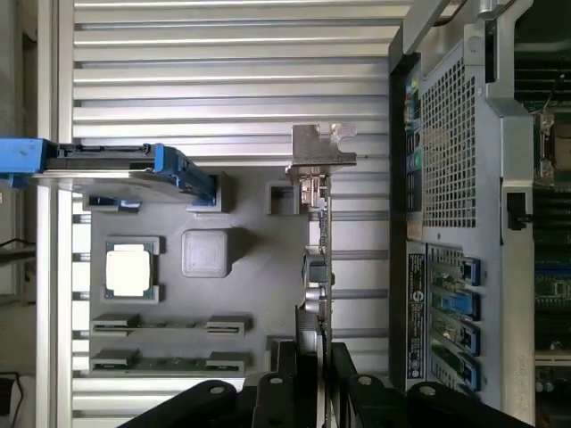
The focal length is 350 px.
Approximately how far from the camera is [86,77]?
0.365 m

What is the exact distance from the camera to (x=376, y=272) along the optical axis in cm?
35.5

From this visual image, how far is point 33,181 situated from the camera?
22.2cm

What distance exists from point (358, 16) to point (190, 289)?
32.8 cm

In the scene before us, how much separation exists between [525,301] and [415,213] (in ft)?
0.465

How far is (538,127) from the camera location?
331mm

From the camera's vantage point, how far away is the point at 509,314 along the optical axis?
0.181 m

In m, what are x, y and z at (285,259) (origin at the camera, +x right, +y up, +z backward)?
(0.001, -0.042, -0.352)

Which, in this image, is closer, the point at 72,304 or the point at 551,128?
the point at 551,128

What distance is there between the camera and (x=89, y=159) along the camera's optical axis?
204mm

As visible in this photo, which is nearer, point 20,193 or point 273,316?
point 273,316

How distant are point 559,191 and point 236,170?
311mm

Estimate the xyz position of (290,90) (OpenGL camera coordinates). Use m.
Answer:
(0.006, 0.132, -0.361)

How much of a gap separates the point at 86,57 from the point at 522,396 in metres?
0.461

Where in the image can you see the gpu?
(319, 268)

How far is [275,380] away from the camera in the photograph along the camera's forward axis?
3.79 inches

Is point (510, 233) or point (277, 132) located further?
point (277, 132)

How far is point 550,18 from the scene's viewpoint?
285 mm
